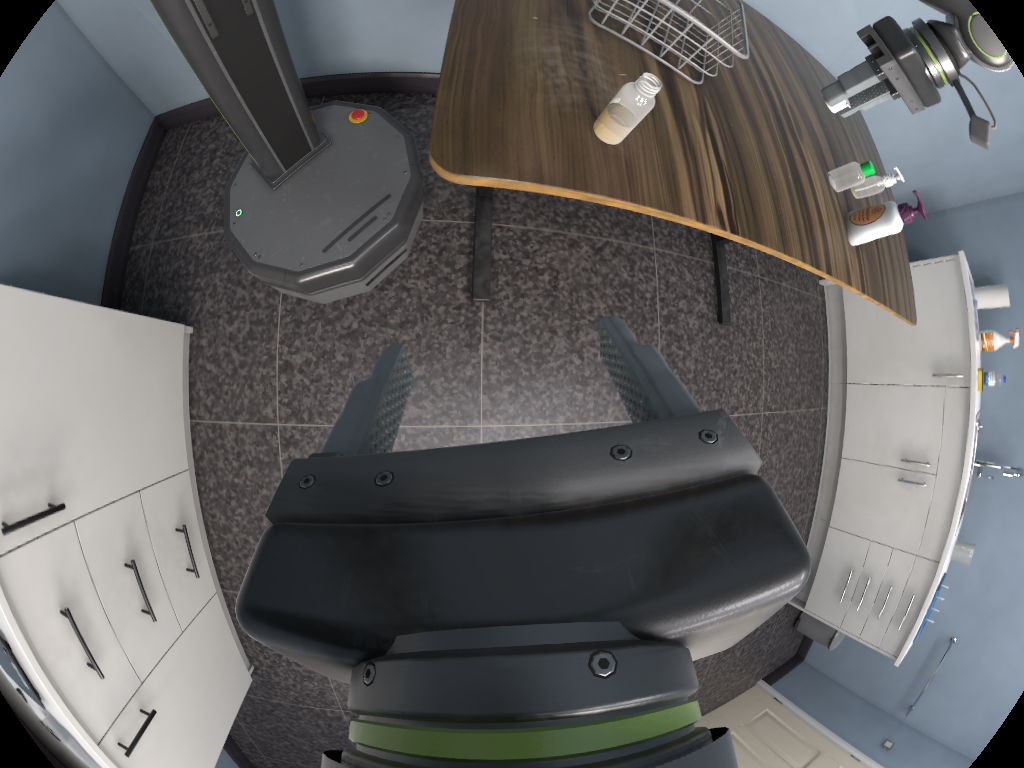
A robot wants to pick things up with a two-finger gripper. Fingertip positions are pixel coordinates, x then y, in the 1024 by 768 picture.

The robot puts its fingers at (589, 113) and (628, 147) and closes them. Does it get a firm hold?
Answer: Yes

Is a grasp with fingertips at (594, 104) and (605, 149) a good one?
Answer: Yes

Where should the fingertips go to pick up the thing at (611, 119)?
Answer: [[587, 112], [632, 146]]

